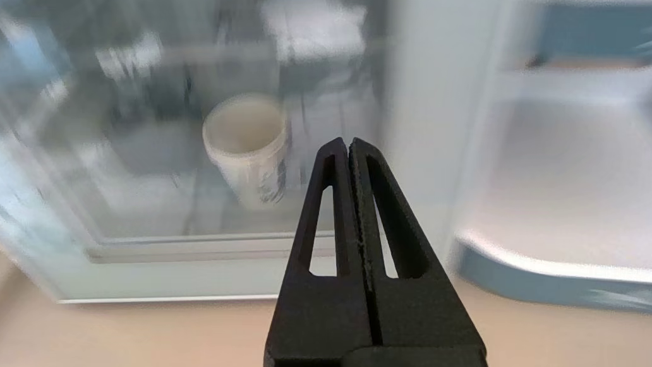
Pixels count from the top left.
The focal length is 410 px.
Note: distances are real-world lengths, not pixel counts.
A straight line from pixel (519,112) to pixel (567,219) would be 19.5 centimeters long.
Between pixel (645,307) and pixel (516,221), the more distant from the lens is pixel (516,221).
Between pixel (567,219) and pixel (519,112), the more distant from the lens is pixel (519,112).
